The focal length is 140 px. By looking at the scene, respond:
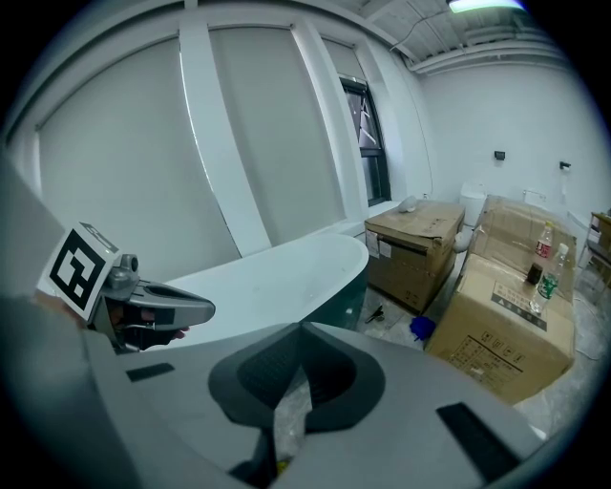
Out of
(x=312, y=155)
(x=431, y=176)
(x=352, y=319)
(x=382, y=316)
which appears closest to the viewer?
(x=352, y=319)

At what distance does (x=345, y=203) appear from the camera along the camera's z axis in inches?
50.37

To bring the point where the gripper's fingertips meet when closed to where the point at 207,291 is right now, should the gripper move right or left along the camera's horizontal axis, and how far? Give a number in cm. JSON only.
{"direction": "left", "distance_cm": 56.8}

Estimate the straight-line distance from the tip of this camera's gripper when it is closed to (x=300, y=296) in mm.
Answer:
885

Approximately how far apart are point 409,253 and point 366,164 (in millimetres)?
1425

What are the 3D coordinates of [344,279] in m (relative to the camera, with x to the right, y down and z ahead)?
(0.134, 0.101, 0.470)

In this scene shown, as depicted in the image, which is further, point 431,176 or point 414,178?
point 431,176

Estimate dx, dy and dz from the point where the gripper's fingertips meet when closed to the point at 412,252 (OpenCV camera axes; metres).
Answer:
(0.534, -0.037, 0.498)

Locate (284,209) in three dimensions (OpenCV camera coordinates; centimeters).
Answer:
(-14.5, -30.1, 106.9)

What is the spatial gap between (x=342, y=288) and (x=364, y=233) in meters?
0.952

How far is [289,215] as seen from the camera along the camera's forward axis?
3.607 ft

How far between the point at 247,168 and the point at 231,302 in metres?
0.873

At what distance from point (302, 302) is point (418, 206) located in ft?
3.565

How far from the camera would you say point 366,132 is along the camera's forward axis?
1418mm

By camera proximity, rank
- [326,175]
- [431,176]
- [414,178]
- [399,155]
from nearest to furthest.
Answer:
[326,175], [399,155], [414,178], [431,176]

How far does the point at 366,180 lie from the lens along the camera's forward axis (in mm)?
1613

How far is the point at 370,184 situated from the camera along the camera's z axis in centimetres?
166.4

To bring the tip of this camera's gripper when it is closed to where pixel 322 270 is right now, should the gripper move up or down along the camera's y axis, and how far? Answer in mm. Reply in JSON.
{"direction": "down", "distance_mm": 87}

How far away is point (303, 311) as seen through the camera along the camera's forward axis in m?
0.372

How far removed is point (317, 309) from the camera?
38.4 centimetres

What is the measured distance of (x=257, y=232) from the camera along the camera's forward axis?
865mm

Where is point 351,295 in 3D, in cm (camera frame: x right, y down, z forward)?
(17.5, 17.0, 50.4)

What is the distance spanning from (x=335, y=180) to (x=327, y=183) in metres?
0.090

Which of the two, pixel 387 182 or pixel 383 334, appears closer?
pixel 383 334

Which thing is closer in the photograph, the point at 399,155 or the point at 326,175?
the point at 326,175

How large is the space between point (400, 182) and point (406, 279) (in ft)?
4.357

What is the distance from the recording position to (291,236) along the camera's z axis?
1.157 metres
